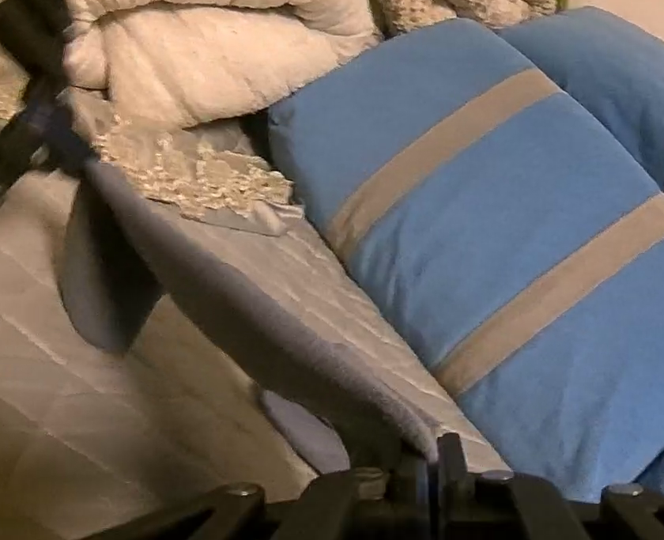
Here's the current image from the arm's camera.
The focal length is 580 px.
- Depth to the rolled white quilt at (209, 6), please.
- Approximately 578 mm.
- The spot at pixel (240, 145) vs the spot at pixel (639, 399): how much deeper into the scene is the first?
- By about 238 mm.
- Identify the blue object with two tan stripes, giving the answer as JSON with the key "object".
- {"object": "pillow"}
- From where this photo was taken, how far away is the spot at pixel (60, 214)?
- The camera is 360 mm from the spot at pixel (60, 214).
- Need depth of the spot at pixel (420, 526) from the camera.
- That's 91 mm.
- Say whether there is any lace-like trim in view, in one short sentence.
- Yes, there is some cream lace-like trim in view.
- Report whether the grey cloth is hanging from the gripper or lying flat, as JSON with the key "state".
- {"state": "hanging from the gripper"}
